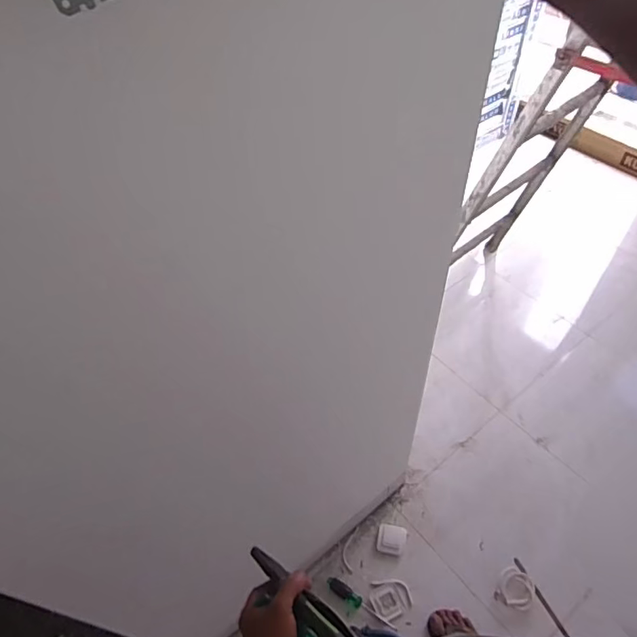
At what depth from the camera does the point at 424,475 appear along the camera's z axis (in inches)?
62.42

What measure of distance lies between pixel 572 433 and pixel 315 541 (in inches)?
37.48

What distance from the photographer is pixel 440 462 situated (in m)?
1.597

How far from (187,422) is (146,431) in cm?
10.3

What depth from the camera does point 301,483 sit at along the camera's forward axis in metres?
1.329

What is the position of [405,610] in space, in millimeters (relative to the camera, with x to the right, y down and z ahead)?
(241, 811, 1353)

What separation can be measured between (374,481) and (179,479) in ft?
1.787

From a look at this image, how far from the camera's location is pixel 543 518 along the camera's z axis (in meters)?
1.473

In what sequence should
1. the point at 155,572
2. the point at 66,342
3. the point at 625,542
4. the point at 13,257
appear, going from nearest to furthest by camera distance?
the point at 13,257 < the point at 66,342 < the point at 155,572 < the point at 625,542

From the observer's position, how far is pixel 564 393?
67.98 inches

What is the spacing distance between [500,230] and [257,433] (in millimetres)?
1429

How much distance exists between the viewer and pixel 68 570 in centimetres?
100.7

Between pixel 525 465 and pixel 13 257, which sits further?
pixel 525 465

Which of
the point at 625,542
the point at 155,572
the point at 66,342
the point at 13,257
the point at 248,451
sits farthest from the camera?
the point at 625,542

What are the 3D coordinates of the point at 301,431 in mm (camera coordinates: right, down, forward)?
(-46, 308, 1331)

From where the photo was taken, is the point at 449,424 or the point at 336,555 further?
the point at 449,424

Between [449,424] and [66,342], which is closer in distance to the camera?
[66,342]

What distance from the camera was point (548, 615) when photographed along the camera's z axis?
1.319 meters

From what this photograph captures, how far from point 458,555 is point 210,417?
2.761ft

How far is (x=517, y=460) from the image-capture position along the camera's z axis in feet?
5.178

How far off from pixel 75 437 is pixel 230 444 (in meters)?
0.375

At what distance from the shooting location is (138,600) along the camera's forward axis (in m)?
1.099

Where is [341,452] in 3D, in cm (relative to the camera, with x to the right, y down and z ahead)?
(6.4, 37.5, 136.6)
